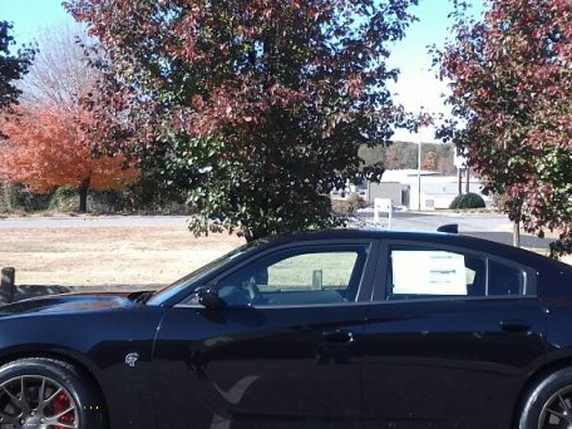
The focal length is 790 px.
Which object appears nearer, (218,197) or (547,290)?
(547,290)

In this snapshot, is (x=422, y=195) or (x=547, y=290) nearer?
(x=547, y=290)

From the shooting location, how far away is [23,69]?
886 cm

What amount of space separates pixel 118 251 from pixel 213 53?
16986 millimetres

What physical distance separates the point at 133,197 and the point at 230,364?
13.1 ft

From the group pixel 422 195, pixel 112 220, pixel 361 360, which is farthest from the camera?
pixel 422 195

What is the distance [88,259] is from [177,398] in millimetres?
16945

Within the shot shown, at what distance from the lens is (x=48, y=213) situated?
4660 cm

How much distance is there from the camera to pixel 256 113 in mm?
6740

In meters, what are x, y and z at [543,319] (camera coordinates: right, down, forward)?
(1.48, 0.60, 4.51)

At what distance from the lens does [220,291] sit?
4737mm

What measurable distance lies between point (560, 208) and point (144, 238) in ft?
74.7

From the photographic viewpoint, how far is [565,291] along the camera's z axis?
4.64 meters

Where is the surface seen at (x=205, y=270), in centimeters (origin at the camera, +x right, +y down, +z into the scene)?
(-50, 34, 501)

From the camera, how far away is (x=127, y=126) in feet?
24.7

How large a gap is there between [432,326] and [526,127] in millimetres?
3332

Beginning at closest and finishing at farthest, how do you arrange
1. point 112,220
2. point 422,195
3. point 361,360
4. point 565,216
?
point 361,360 < point 565,216 < point 112,220 < point 422,195

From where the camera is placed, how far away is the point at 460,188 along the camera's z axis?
220 ft

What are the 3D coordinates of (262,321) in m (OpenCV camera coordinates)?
(-0.13, 0.61, 4.59)

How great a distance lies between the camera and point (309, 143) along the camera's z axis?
722cm

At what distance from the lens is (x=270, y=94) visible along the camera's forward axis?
6.87 m

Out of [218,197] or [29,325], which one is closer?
[29,325]

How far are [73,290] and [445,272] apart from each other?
15.4 feet
